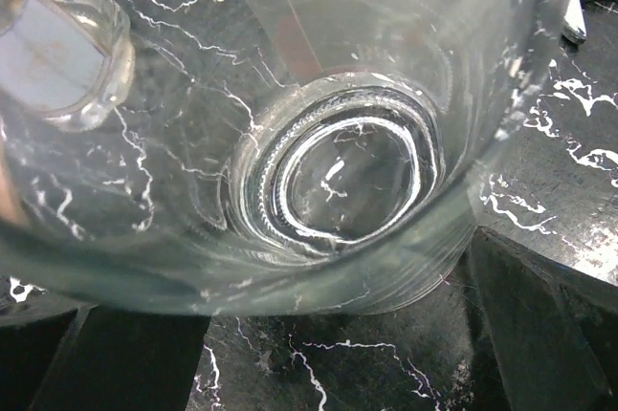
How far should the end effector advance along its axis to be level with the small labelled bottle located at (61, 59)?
12 cm.
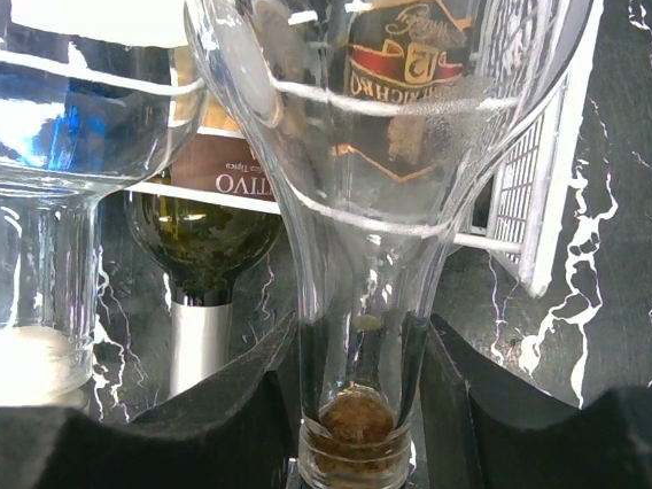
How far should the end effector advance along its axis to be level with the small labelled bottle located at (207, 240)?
7 cm.
